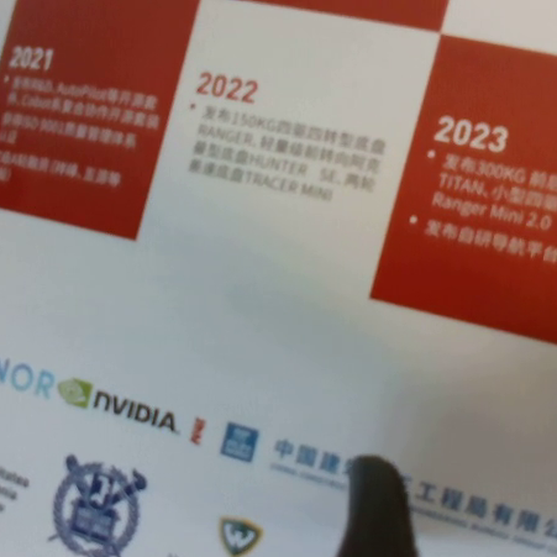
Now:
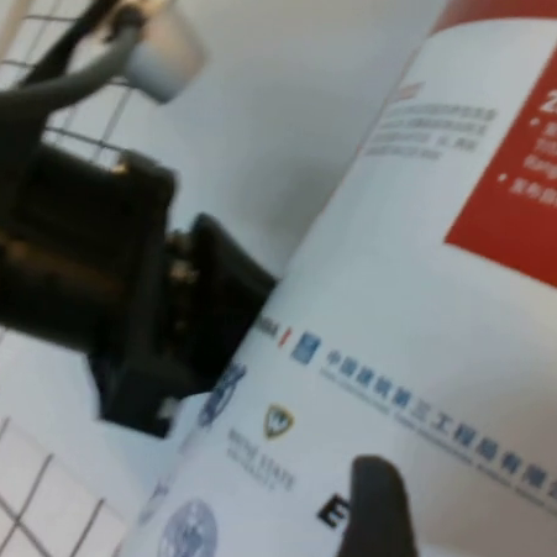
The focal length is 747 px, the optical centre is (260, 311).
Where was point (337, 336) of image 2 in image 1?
moved
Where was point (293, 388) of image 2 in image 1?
moved
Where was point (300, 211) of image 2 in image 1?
out of view
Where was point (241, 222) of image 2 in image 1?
out of view
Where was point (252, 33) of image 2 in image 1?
out of view
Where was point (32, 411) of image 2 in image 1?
out of view
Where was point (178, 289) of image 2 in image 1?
out of view
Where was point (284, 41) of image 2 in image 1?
out of view
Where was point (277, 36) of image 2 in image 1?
out of view
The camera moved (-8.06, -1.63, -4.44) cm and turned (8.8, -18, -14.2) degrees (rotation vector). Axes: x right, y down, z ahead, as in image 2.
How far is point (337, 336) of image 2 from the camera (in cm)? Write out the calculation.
Match in image 1: it moved, so can't triangulate
Depth by eye ≈ 14.7 cm
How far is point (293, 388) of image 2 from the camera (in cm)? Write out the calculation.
Match in image 1: it moved, so can't triangulate
Depth by eye ≈ 14.8 cm
